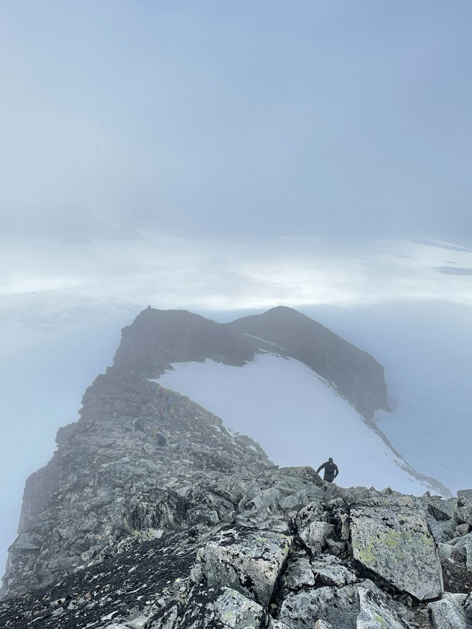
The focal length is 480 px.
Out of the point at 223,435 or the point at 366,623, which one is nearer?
the point at 366,623

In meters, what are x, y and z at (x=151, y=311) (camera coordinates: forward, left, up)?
(72.20, 12.81, -0.11)

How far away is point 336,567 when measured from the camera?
28.5 feet

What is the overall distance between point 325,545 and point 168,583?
3205mm

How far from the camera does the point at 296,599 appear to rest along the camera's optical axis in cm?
785

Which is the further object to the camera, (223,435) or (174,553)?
(223,435)

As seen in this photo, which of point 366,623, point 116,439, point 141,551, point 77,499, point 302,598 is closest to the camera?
point 366,623

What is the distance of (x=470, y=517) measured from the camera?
14.3 metres

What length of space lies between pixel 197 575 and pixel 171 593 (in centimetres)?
53

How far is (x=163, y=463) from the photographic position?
35.3 metres

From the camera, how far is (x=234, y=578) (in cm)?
800

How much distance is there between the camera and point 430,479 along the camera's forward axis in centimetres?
5875

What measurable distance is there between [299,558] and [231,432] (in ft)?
130

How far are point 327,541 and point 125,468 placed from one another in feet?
91.1

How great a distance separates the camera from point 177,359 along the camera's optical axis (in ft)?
209

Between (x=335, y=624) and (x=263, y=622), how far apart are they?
1.27 meters

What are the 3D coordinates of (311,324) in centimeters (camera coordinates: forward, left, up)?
(7475, -1190, -211)

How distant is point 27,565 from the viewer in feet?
90.8

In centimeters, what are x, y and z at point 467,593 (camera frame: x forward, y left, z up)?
(827, -408, -497)

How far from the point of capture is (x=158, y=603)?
8.17 metres

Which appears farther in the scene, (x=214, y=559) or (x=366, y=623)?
(x=214, y=559)

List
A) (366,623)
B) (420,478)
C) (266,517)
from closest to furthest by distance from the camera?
(366,623) < (266,517) < (420,478)

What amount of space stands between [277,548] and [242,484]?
11078mm
